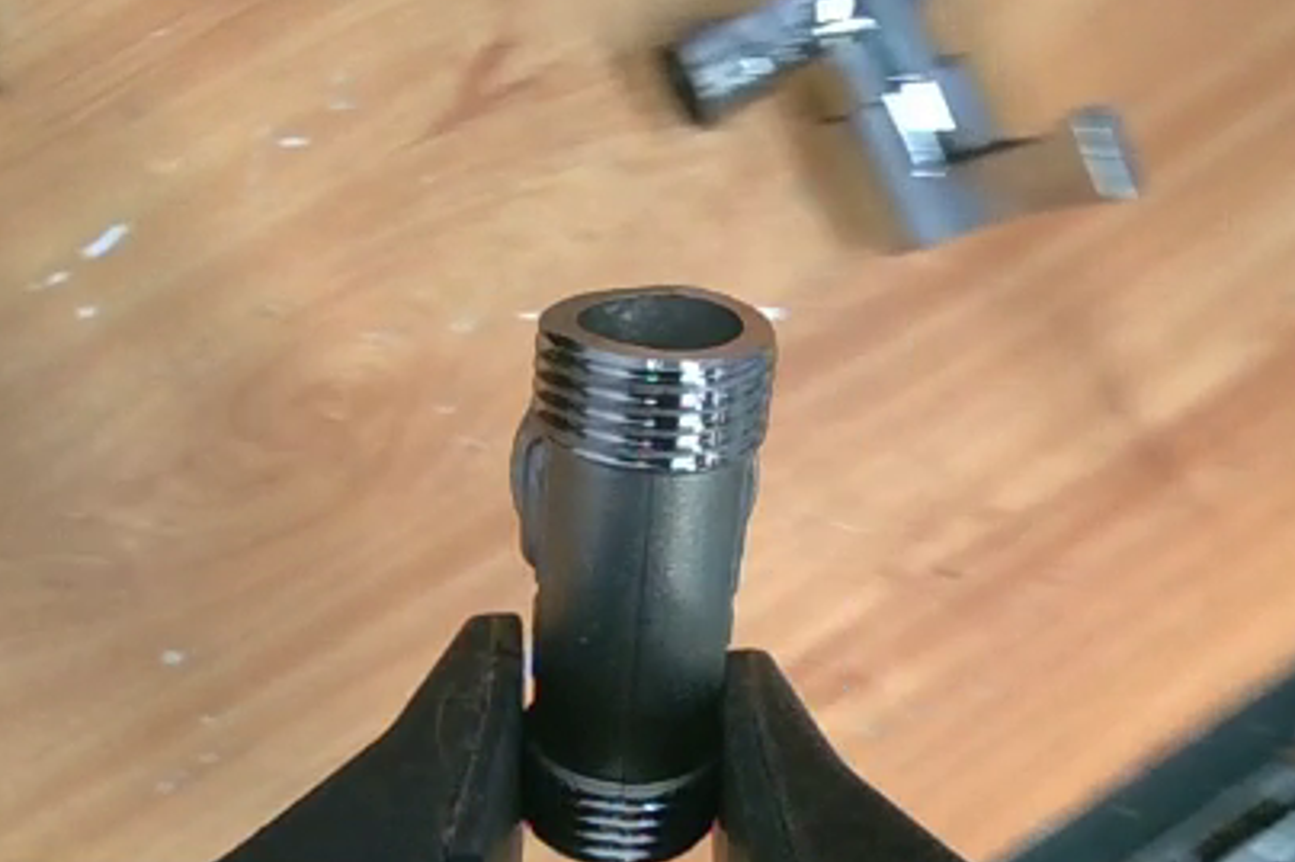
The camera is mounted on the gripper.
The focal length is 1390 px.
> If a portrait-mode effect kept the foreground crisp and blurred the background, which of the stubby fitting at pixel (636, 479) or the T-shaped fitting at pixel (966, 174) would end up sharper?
The stubby fitting
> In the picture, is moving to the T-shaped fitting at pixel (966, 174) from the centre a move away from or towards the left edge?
Away from
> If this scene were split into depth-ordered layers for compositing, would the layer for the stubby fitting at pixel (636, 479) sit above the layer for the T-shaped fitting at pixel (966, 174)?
Yes
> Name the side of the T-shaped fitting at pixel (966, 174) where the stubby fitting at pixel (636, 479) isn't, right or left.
Right
